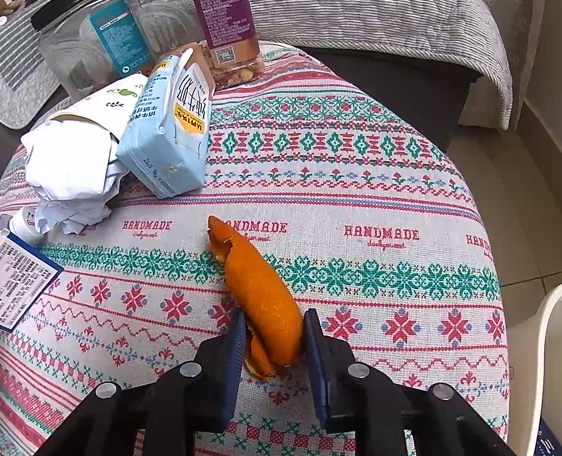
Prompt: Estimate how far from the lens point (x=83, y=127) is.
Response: 126 millimetres.

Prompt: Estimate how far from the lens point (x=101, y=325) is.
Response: 135 millimetres.

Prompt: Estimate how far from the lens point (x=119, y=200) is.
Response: 183 millimetres.

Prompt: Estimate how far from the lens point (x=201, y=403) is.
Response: 64 millimetres.

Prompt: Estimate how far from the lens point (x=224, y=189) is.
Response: 172 millimetres.

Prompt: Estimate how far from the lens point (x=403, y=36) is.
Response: 229 millimetres.

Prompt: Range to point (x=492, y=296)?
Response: 115 millimetres.

